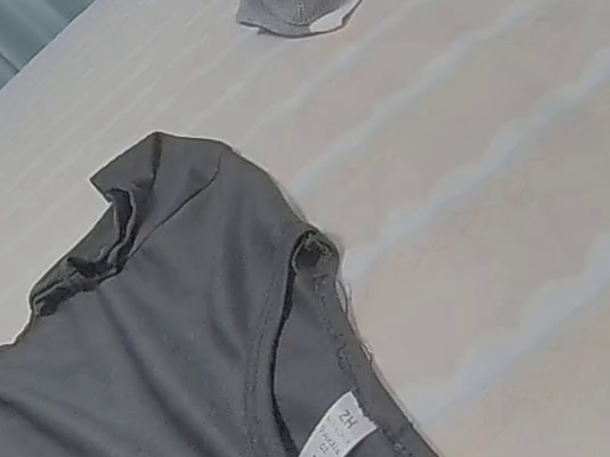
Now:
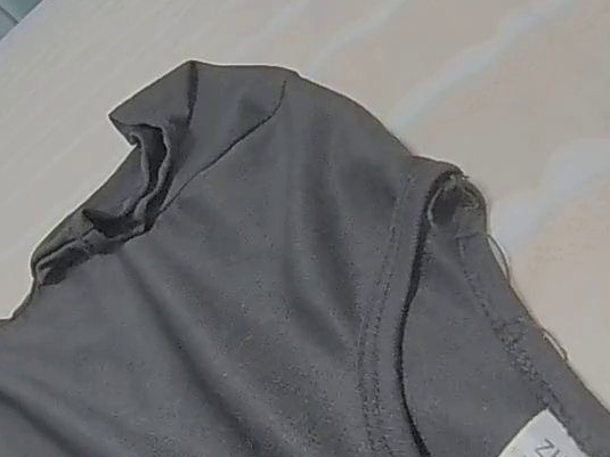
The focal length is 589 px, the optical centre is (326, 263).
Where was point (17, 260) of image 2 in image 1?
[19, 295]
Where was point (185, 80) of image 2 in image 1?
[151, 149]
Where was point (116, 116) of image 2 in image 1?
[96, 180]
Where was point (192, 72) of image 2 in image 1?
[156, 142]
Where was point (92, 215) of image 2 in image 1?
[76, 262]
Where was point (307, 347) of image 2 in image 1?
[217, 356]
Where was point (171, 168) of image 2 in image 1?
[137, 223]
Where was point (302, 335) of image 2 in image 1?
[215, 348]
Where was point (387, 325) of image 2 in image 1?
[267, 339]
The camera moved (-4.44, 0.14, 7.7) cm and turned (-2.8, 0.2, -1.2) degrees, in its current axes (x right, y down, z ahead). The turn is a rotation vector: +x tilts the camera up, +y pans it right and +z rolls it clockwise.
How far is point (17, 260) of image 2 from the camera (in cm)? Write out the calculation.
Match in image 1: (19, 295)
Lens distortion: too large to triangulate
Depth by eye ≈ 36.2 cm
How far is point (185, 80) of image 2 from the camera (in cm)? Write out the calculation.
Match in image 1: (151, 149)
Lens distortion: too large to triangulate
Depth by eye ≈ 32.6 cm
